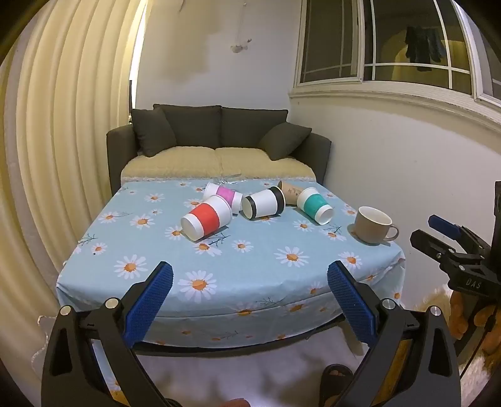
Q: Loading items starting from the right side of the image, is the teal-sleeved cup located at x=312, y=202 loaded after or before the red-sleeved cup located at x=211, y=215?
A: before
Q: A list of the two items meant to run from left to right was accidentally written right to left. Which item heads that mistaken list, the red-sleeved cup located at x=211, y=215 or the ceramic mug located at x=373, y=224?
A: the ceramic mug
